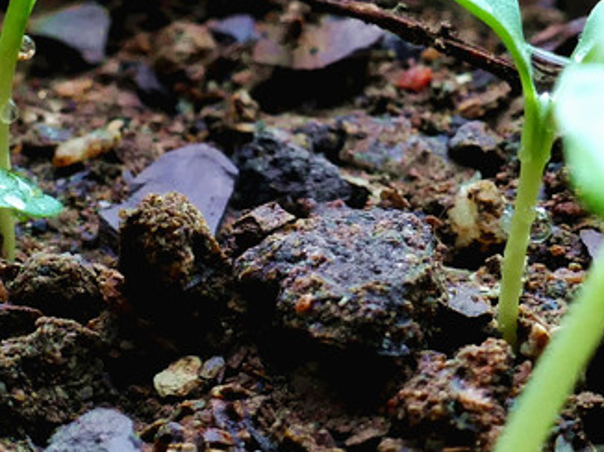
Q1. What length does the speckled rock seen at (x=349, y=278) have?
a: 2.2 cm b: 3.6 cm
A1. a

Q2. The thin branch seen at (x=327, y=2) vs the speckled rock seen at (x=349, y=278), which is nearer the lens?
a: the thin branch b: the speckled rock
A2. b

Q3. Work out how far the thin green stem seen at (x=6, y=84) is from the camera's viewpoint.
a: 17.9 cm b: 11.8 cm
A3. a

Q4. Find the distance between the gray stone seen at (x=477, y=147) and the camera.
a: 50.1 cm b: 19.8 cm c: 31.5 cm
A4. b

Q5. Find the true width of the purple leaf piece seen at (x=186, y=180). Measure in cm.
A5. 1.1 cm

